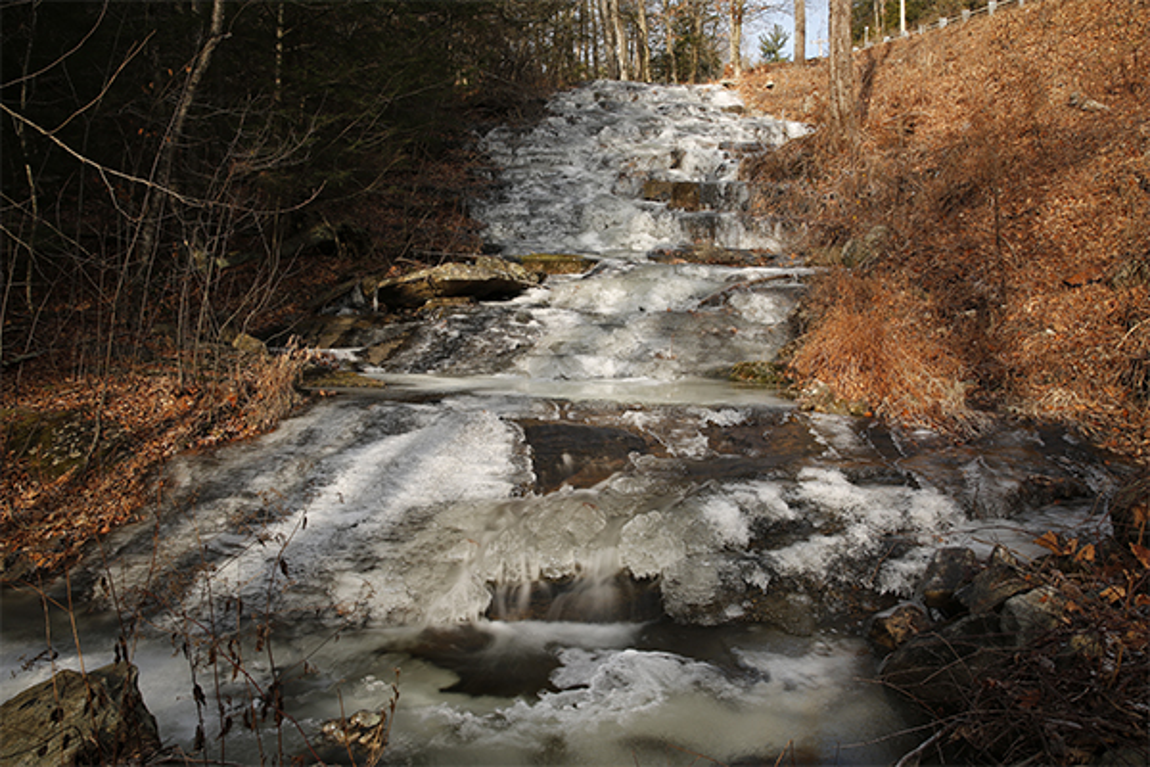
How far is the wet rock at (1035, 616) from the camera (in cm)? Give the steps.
Opposite edges: (1002, 632), (1061, 597)
Actual span ~ 31.4 cm
Apparent span = sqrt((1061 - 1002)**2 + (632 - 597)**2) = 69 px
Focal length ~ 630 px
Depth = focal length * actual span / apparent span = 630 * 31.4 / 69 = 286.7 cm
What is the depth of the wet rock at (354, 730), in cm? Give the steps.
Opposite edges: (322, 724), (382, 730)
Actual span ~ 29.2 cm
Apparent span = sqrt((382 - 322)**2 + (730 - 724)**2) = 60 px
Depth = focal length * actual span / apparent span = 630 * 29.2 / 60 = 306.6 cm
